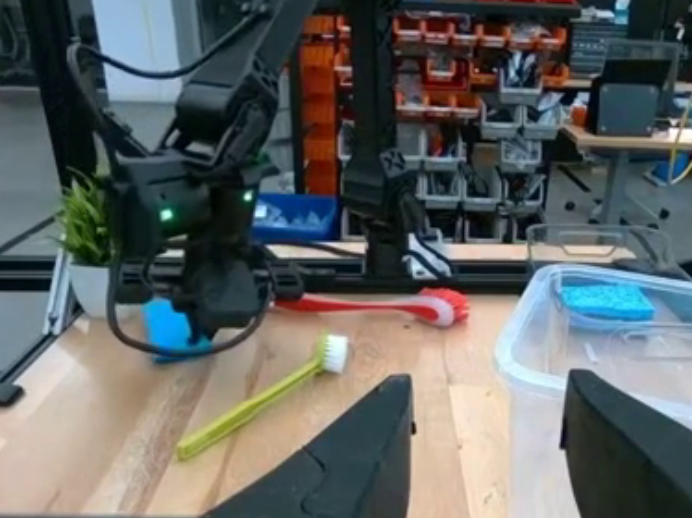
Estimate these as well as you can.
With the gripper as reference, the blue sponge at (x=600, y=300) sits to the right.
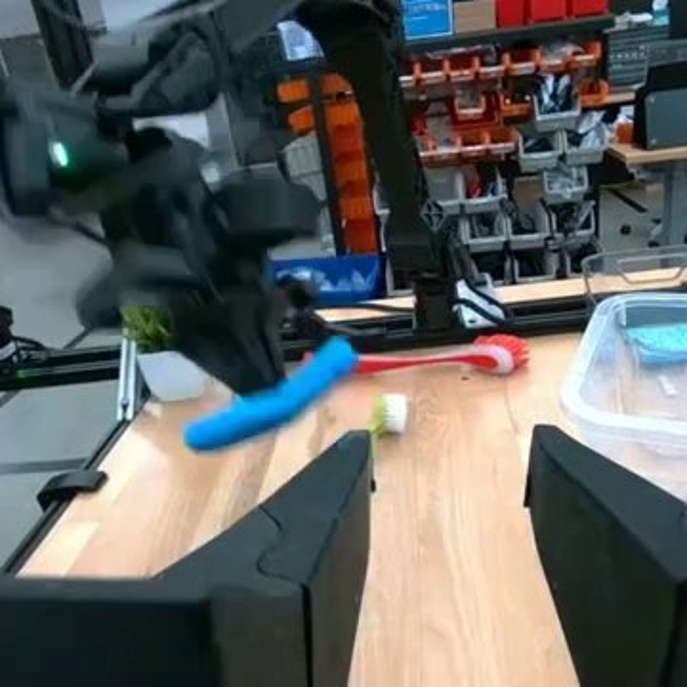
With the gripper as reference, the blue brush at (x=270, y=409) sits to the left.
